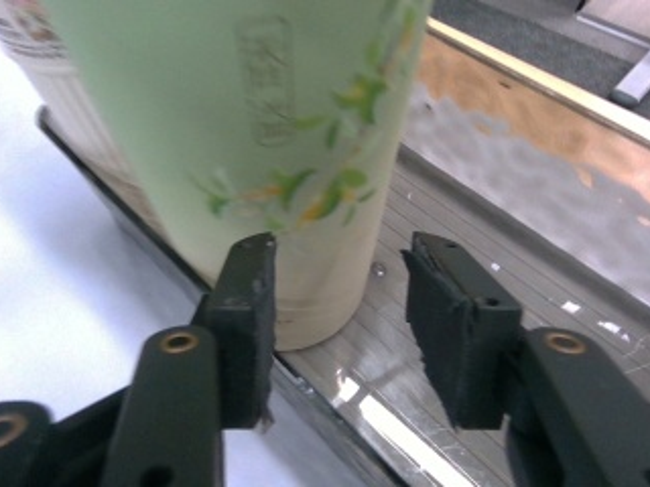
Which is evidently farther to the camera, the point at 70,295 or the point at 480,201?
the point at 480,201

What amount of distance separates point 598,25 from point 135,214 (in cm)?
160.6

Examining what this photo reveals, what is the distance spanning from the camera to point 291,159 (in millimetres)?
86

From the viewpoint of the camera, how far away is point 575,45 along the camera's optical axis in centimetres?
129.3

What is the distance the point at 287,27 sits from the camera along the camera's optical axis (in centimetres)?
6.3

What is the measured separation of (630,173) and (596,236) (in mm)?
40

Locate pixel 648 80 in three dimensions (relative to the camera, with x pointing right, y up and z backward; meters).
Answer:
(0.836, 0.423, -1.175)

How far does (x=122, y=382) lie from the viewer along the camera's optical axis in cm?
19.5

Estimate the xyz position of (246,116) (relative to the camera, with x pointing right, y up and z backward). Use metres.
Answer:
(-0.014, 0.022, -0.076)

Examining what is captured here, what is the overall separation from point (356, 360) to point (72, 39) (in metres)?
0.165

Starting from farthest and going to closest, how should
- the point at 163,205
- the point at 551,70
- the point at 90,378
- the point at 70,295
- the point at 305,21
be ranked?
1. the point at 551,70
2. the point at 70,295
3. the point at 90,378
4. the point at 163,205
5. the point at 305,21

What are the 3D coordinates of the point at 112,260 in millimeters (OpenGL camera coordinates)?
(-111, -9, -225)

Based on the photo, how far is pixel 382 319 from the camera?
210 millimetres

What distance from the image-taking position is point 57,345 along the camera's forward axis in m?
0.203

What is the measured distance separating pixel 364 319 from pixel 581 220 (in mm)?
111

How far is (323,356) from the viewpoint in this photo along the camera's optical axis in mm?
201

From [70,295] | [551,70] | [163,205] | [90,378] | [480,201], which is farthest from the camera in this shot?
[551,70]

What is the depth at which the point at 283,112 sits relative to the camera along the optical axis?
7.6 centimetres

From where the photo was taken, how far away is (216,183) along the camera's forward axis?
0.091 m

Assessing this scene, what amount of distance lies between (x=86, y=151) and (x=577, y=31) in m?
1.549

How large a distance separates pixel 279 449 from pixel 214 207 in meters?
0.125

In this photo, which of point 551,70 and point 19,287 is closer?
point 19,287

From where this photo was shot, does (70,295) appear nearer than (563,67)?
Yes
